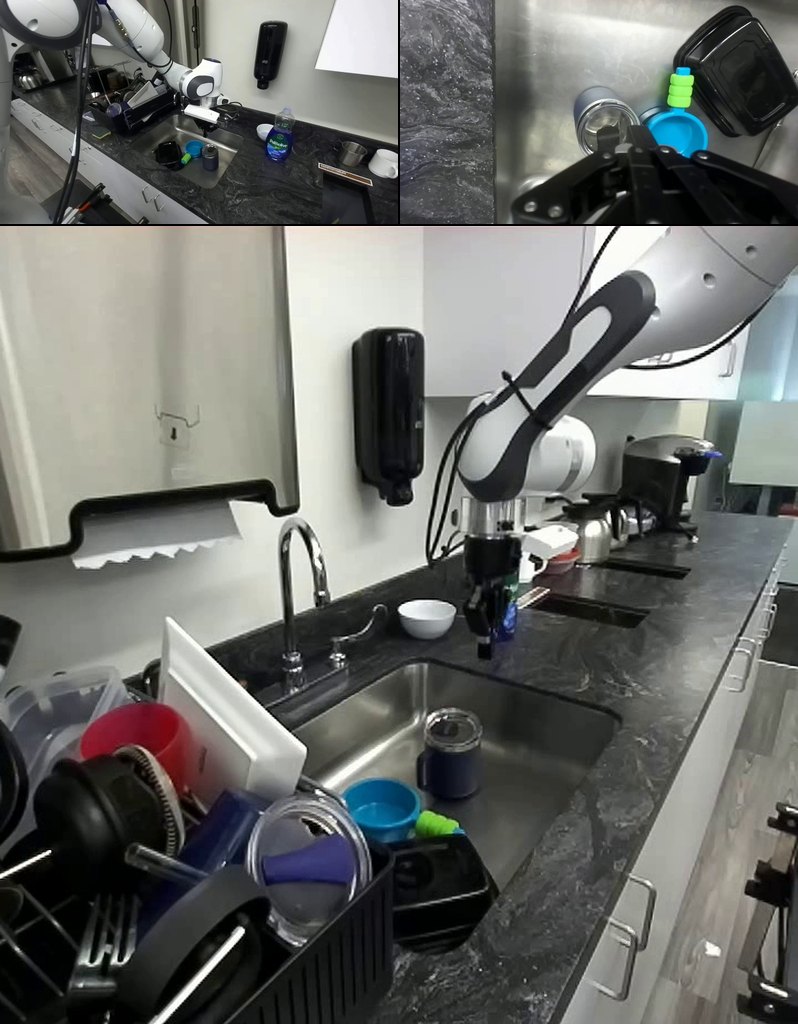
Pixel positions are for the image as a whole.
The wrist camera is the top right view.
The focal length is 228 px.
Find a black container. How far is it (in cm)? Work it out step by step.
Location: (745, 74)
Opposite edges: (703, 24), (770, 127)
Apparent span = sqrt((770 - 703)^2 + (127 - 24)^2) = 123 px
Real span ≈ 21.7 cm
Distance = focal length * real span / apparent span = 228 * 21.7 / 123 = 40.2 cm
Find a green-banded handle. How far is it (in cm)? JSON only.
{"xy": [680, 90], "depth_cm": 36.9}
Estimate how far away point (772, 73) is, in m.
0.371
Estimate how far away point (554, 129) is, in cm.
41.3
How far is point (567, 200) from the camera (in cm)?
9.0
